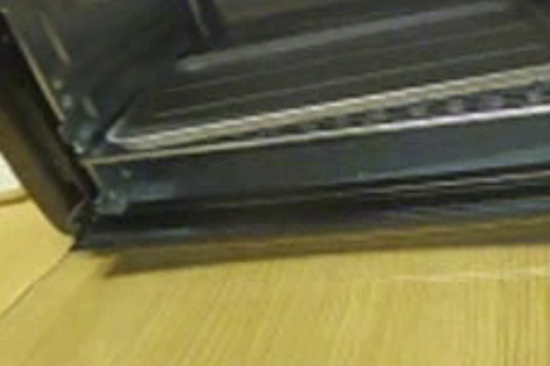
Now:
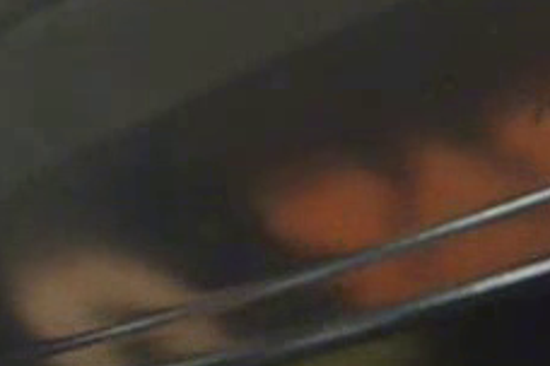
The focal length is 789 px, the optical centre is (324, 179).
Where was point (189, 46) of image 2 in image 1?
out of view
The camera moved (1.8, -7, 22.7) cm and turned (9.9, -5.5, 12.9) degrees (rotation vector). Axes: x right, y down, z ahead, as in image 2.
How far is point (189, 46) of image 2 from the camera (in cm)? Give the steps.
Match in image 1: out of view, so can't triangulate
Estimated depth ≈ 67.3 cm
